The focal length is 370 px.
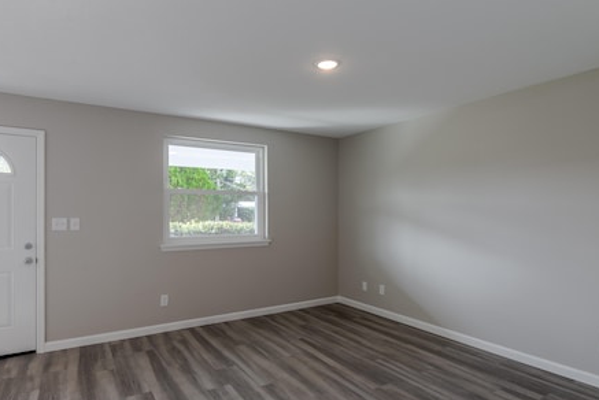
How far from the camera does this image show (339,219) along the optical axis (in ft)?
17.5

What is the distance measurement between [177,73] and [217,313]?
270 cm

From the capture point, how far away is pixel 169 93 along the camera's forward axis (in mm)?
3337

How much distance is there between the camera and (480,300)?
11.6 feet

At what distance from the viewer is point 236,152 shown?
458 cm

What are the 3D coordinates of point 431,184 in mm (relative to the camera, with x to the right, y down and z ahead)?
(1440, -160, 4096)

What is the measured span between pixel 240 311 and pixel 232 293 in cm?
25

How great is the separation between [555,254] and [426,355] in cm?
138

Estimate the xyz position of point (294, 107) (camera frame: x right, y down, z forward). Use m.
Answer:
(-0.07, -0.93, 3.79)

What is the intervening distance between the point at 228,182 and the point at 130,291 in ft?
5.42

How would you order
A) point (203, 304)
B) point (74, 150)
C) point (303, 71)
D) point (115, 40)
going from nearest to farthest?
point (115, 40)
point (303, 71)
point (74, 150)
point (203, 304)

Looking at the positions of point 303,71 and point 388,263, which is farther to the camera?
point 388,263

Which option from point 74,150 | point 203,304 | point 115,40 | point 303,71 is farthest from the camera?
point 203,304

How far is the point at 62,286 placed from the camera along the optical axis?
11.1 ft

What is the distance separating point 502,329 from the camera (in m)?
3.36

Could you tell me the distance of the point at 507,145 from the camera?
344 cm

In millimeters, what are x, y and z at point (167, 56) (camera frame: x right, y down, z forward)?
(-920, -986, 2579)

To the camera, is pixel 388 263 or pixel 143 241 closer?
pixel 143 241

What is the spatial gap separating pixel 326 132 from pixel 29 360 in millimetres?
4040

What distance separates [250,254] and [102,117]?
221 centimetres

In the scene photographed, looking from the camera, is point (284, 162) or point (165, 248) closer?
point (165, 248)

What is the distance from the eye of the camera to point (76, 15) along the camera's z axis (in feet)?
6.73

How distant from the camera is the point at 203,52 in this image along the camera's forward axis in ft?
8.29
